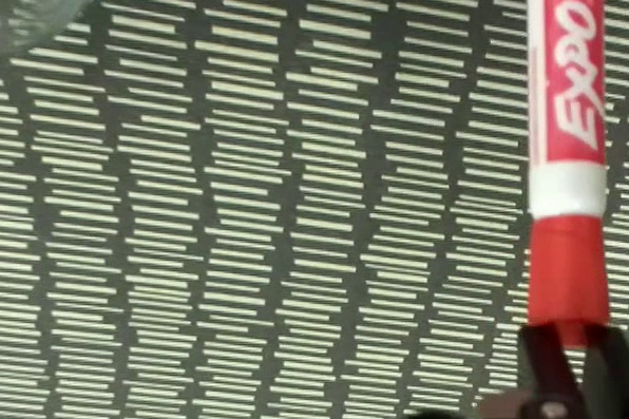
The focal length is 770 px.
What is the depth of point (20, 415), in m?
0.388
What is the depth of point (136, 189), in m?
0.326
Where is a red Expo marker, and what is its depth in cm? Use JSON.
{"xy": [567, 81], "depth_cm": 17.8}
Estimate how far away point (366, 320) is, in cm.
37.0
